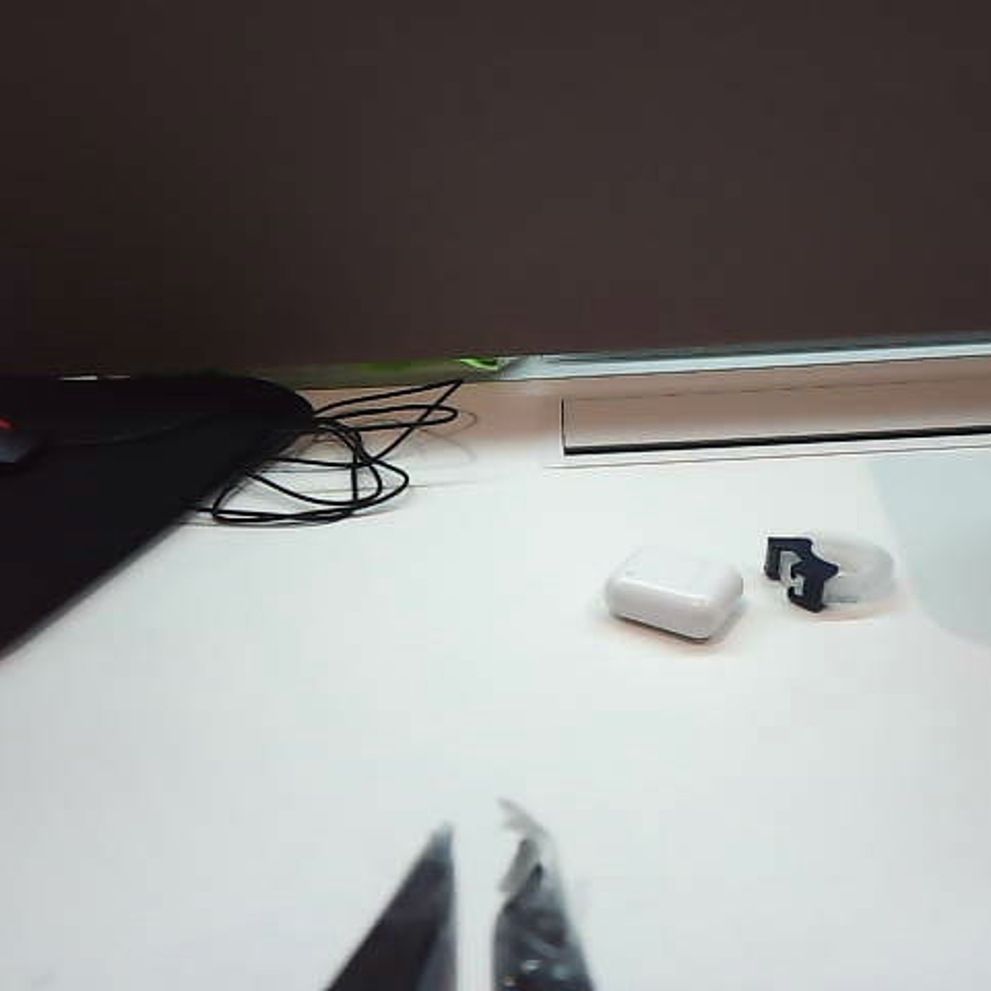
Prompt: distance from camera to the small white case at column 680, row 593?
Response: 39.5 cm

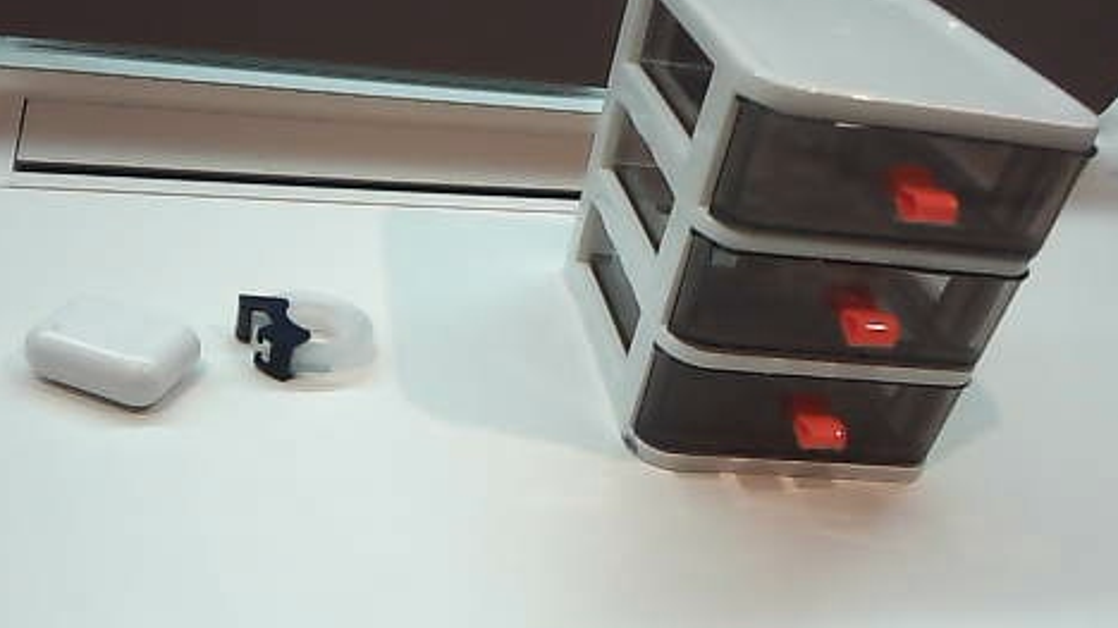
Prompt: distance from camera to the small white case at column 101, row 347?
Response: 39.3 cm

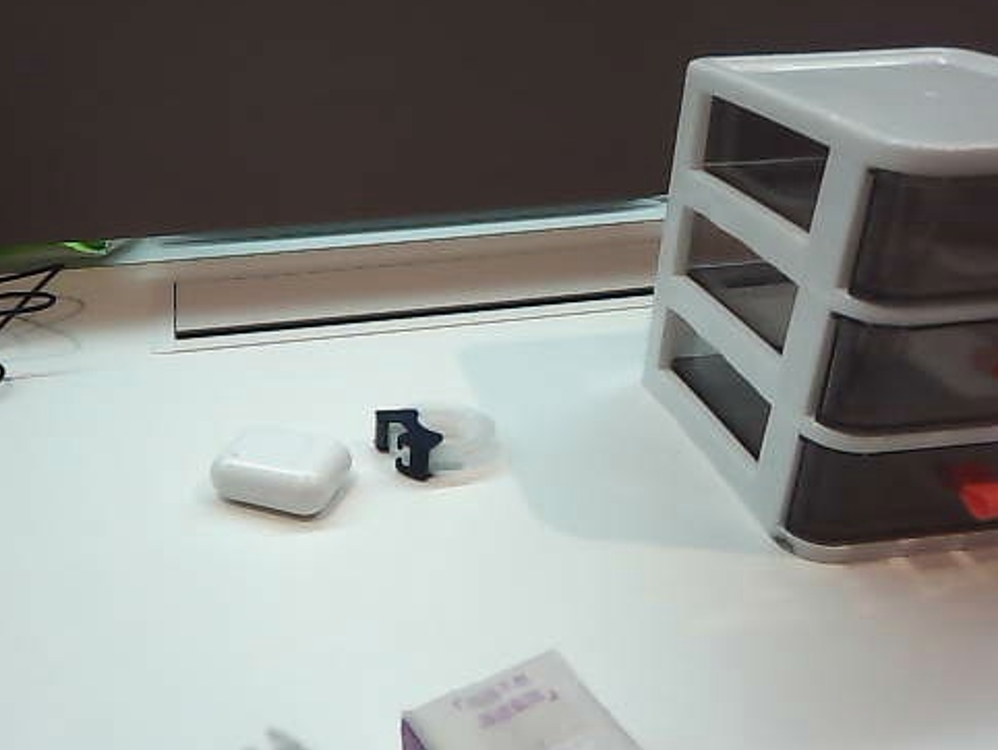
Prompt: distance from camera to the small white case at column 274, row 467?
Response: 39.4 cm

